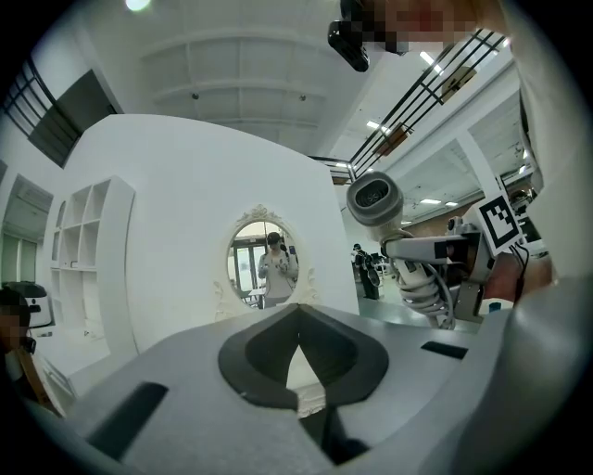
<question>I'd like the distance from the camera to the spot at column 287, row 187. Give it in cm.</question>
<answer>About 101.4 centimetres.</answer>
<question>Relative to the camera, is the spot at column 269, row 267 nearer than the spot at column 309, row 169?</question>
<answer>Yes.</answer>
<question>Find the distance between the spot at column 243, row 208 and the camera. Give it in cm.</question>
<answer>About 88.3 centimetres.</answer>
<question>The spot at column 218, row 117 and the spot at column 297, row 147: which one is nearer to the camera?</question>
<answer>The spot at column 218, row 117.</answer>
